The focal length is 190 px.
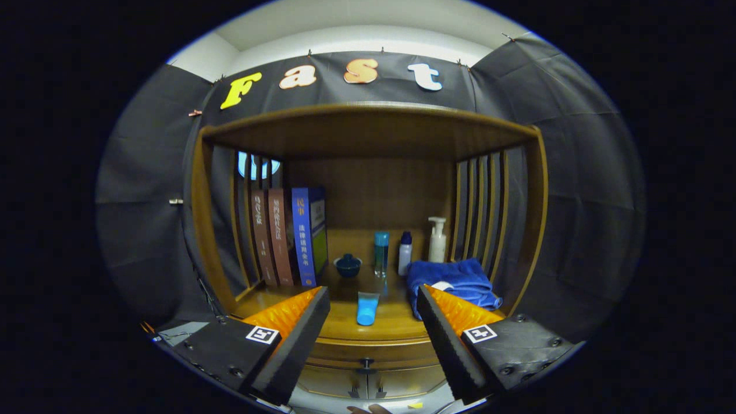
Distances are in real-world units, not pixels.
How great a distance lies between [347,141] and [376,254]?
33.8cm

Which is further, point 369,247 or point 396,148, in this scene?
point 369,247

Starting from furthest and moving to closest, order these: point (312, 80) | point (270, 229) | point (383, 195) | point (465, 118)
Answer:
point (312, 80)
point (383, 195)
point (270, 229)
point (465, 118)

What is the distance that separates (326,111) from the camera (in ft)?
0.808

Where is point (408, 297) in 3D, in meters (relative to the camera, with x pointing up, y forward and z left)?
(-0.238, 0.382, -0.092)

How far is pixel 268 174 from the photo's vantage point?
1.590 feet

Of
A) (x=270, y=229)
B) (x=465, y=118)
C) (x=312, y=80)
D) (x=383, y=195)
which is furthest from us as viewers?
(x=312, y=80)

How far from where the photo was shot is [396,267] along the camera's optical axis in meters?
0.564

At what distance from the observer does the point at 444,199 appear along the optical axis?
22.73 inches

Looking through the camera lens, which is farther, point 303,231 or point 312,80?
point 312,80

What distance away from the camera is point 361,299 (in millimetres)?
362

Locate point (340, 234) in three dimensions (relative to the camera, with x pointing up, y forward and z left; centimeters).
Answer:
(-9.9, 60.2, 8.8)

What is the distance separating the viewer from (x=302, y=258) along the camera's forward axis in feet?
1.388

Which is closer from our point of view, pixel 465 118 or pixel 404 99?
pixel 465 118

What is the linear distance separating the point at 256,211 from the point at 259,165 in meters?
0.152

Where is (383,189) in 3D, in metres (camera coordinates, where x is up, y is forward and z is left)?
(0.063, 0.586, -0.047)

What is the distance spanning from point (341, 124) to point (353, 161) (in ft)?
0.935

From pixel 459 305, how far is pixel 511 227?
0.992 m

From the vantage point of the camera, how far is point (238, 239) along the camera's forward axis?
338 mm

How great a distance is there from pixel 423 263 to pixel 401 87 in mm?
1174

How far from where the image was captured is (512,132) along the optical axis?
0.242 m

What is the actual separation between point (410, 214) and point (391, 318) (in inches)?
14.46

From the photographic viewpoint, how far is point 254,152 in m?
0.408
